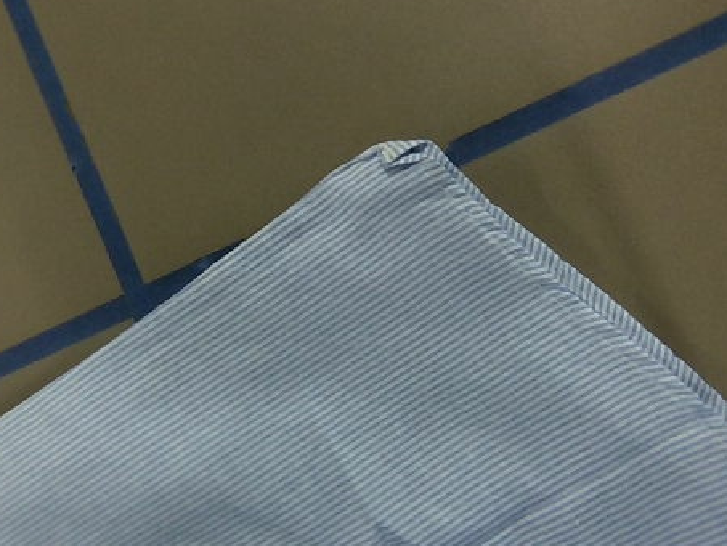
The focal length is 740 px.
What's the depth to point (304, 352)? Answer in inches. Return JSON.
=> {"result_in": 10.5}
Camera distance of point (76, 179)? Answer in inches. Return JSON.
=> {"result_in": 11.6}
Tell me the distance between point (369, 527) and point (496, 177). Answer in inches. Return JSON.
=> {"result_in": 5.1}
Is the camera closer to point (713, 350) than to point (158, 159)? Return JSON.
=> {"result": true}
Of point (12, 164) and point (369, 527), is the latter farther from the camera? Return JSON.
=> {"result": false}
